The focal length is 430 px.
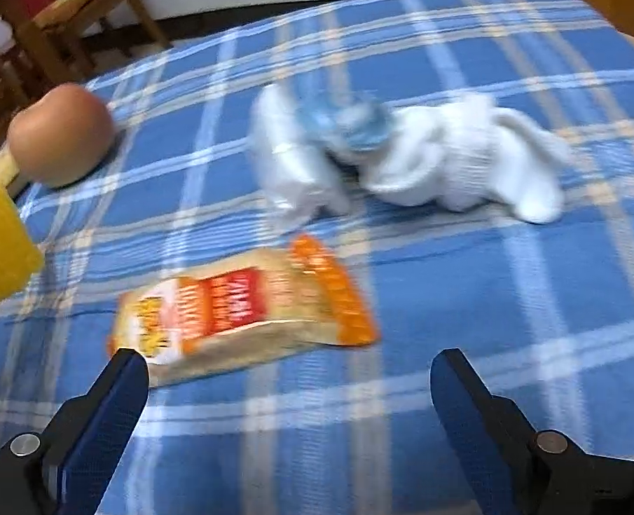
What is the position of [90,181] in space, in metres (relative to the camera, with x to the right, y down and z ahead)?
(-0.151, -0.050, 0.258)

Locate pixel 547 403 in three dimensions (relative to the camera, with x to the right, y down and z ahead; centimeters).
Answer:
(7.6, 4.8, 12.2)

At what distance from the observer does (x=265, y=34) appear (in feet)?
1.021

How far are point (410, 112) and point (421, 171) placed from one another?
0.023 meters

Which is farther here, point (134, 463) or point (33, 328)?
point (33, 328)

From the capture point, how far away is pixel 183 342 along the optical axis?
0.147 meters

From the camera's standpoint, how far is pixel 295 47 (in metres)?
0.286

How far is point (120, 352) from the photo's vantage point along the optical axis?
10.3 centimetres

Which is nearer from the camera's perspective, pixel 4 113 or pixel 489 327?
pixel 489 327

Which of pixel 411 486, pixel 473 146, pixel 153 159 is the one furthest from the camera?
pixel 153 159

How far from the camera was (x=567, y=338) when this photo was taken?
0.131 meters

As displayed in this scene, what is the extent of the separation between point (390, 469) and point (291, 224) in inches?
4.36

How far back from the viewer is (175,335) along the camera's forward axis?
0.489 feet

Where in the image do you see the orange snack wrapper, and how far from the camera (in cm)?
[244, 310], 14.8 cm

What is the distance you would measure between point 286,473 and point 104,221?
0.176 meters

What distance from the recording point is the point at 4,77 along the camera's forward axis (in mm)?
782

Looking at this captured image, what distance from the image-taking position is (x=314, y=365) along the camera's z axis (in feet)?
0.498

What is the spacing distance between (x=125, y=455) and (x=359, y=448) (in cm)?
9.1
